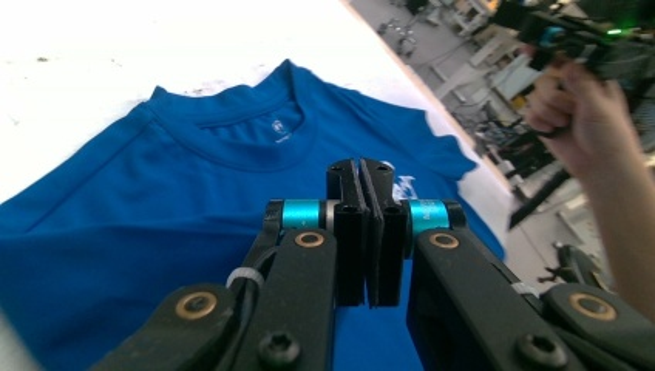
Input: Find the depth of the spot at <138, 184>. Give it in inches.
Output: Somewhere near 6 inches.
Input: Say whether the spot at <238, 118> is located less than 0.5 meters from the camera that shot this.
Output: Yes
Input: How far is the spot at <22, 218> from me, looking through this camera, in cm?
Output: That's 12 centimeters.
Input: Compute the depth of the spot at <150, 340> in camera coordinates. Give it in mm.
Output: The depth is 50 millimeters.
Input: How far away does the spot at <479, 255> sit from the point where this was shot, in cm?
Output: That's 7 centimeters.
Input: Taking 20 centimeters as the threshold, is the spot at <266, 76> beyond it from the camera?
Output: Yes
